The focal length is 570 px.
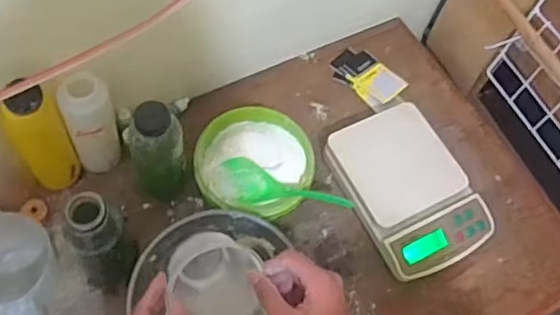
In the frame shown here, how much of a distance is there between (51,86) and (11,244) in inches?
8.19

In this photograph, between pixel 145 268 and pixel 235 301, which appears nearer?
pixel 145 268

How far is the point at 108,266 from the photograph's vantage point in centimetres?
72.8

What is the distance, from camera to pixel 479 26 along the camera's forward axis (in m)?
0.933

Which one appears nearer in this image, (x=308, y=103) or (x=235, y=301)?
(x=235, y=301)

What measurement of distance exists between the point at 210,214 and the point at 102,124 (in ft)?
0.575

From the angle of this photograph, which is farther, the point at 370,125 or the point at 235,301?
the point at 370,125

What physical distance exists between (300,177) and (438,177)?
191mm

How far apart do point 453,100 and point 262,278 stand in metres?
0.468

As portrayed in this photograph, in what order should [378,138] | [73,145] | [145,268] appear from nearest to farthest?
[145,268] < [73,145] < [378,138]

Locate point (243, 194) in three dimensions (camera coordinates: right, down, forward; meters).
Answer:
(-0.049, 0.048, 0.766)

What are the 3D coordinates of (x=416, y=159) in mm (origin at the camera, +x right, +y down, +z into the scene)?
(189, 1, 810)

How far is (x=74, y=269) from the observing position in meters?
0.749

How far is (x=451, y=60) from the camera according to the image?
1.031m

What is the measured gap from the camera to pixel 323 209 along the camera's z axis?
32.09 inches

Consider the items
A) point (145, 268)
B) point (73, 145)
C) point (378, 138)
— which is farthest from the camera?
point (378, 138)

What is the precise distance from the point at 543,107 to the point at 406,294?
1.148 ft

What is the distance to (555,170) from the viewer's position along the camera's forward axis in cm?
89.0

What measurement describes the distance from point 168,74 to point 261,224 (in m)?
0.267

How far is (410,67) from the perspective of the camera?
0.921 meters

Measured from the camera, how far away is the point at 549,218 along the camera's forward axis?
2.772 feet

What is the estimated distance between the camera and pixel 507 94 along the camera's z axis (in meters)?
0.912

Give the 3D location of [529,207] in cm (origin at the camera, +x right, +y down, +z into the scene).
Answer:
(35.3, 6.9, 84.1)
